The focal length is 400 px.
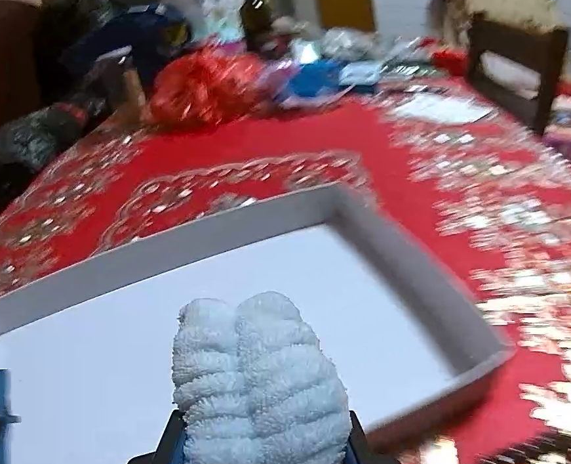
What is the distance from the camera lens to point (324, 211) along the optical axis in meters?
0.348

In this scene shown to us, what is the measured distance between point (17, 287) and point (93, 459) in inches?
10.25

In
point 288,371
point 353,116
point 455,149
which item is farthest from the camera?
point 353,116

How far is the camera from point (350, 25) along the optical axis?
8.135 feet

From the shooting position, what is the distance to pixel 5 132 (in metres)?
0.803

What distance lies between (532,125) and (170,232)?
633mm

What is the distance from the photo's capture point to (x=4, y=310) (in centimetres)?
28.3

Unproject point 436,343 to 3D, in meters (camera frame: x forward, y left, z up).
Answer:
(0.222, -0.091, -0.062)

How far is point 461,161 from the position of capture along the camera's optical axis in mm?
444

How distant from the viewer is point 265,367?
0.107m

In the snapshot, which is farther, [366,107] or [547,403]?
[366,107]

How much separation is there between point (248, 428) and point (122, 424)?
5.74 inches

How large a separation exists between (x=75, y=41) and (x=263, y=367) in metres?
1.422

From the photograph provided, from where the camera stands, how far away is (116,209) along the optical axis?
1.510 feet

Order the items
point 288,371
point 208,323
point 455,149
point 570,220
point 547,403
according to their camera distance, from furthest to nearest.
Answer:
point 455,149 > point 570,220 > point 547,403 > point 208,323 > point 288,371

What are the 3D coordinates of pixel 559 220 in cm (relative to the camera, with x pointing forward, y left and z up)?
(32.3, -26.0, 2.6)

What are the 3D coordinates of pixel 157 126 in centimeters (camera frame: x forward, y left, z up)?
(75.7, 24.6, 21.6)

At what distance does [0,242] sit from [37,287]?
26.8cm

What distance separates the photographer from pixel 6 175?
0.773 metres

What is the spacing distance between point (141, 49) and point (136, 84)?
96 millimetres

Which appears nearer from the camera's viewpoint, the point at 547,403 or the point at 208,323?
the point at 208,323

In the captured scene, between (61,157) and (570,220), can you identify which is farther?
(61,157)

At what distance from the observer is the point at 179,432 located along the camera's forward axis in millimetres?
97
